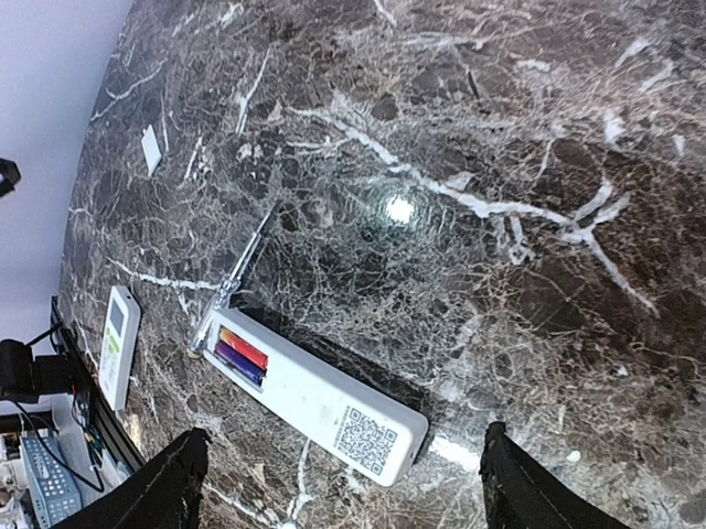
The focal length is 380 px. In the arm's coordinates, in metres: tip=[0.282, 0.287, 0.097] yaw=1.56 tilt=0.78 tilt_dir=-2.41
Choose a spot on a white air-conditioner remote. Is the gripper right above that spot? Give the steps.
White air-conditioner remote: pixel (364, 427)
Going straight down, the gripper lands at: (445, 393)
Offset right in the image ≈ -0.031 m
Offset up in the image ≈ -0.015 m
Image right, in the arm's axes = (cos(yaw), sin(yaw)) = (cos(1.56), sin(1.56)) = (0.011, 1.000)
Image up, in the arm's axes = (-sin(yaw), cos(yaw)) = (-1.000, 0.011)
Move = offset right × image right + offset up × image up = -0.031 × (0.011, 1.000) + (-0.015) × (-1.000, 0.011) = (0.015, -0.031) m
Goal = tip + move = (0.282, 0.287) + (0.015, -0.031) = (0.297, 0.256) m
Length of the move = √(0.015² + (-0.031)²) = 0.034 m
Lined up (within 0.02 m)? 0.034 ≥ 0.02, so no
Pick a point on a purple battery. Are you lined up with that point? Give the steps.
Purple battery: pixel (246, 368)
Going straight down, the gripper lands at: (445, 393)
Offset right in the image ≈ -0.113 m
Offset up in the image ≈ 0.004 m
Image right, in the arm's axes = (cos(yaw), sin(yaw)) = (cos(1.56), sin(1.56)) = (0.011, 1.000)
Image up, in the arm's axes = (-sin(yaw), cos(yaw)) = (-1.000, 0.011)
Move = offset right × image right + offset up × image up = -0.113 × (0.011, 1.000) + 0.004 × (-1.000, 0.011) = (-0.005, -0.113) m
Goal = tip + move = (0.282, 0.287) + (-0.005, -0.113) = (0.277, 0.174) m
Length of the move = √((-0.005)² + (-0.113)²) = 0.113 m
Lined up (within 0.02 m)? 0.113 ≥ 0.02, so no
